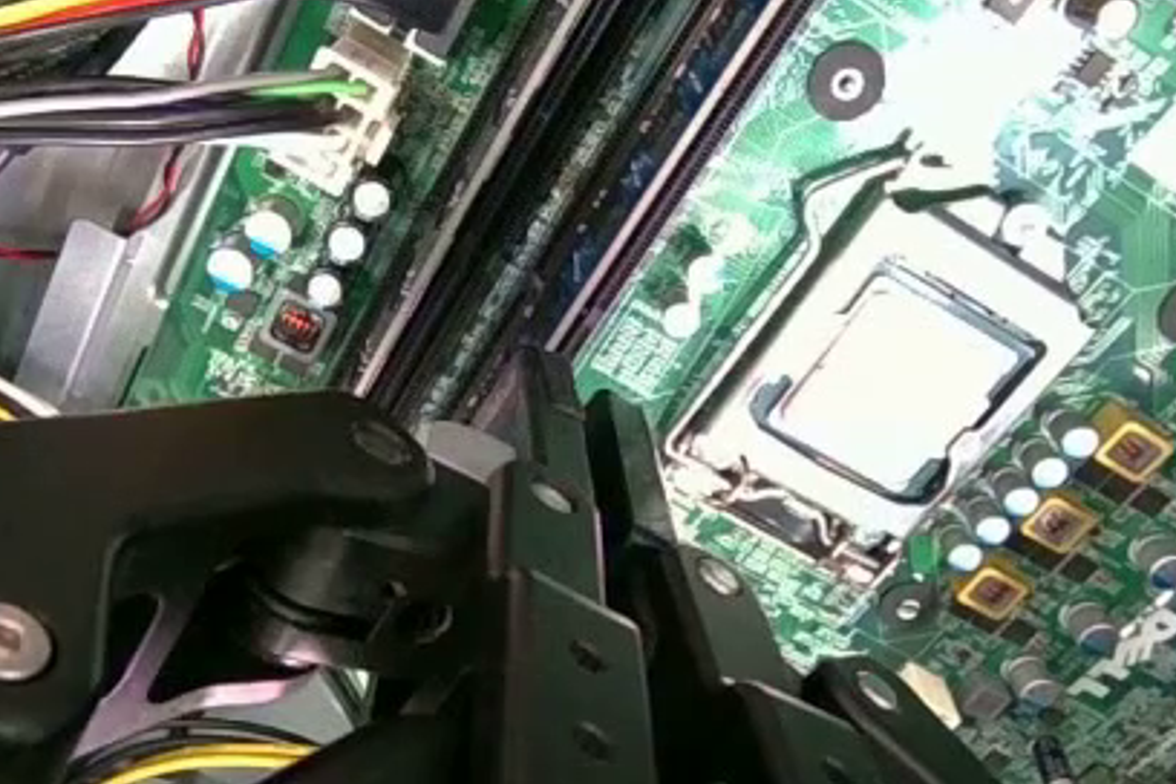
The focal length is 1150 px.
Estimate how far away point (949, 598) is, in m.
0.230
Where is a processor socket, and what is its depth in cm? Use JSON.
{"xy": [915, 338], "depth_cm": 19.5}
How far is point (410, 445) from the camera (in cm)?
12.0
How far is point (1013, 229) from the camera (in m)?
0.186
